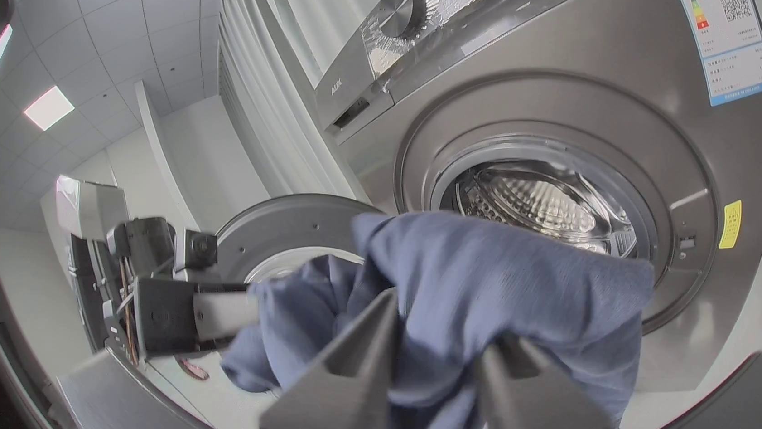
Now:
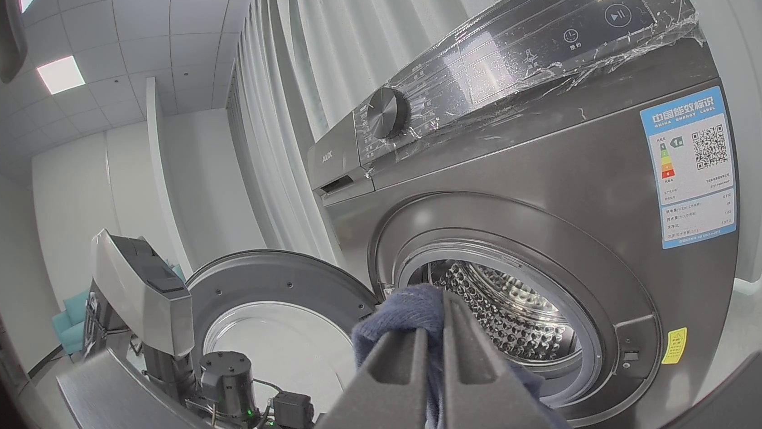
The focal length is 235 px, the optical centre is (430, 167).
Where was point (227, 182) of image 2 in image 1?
[235, 166]
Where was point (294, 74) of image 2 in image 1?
[283, 38]
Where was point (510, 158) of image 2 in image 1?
[543, 25]
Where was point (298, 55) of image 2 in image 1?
[284, 17]
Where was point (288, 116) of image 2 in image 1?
[285, 81]
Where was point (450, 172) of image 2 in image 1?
[478, 56]
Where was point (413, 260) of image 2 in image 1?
[445, 173]
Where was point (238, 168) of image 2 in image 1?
[244, 149]
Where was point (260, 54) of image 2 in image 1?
[244, 27]
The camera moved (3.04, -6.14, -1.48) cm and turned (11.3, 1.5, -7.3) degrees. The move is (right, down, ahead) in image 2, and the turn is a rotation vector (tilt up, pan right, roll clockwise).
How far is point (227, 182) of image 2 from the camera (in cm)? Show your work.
Match in image 1: (235, 166)
Lens distortion: too large to triangulate
Depth by eye ≈ 311.6 cm
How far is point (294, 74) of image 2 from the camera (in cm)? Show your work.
Match in image 1: (283, 38)
Lens distortion: too large to triangulate
Depth by eye ≈ 134.1 cm
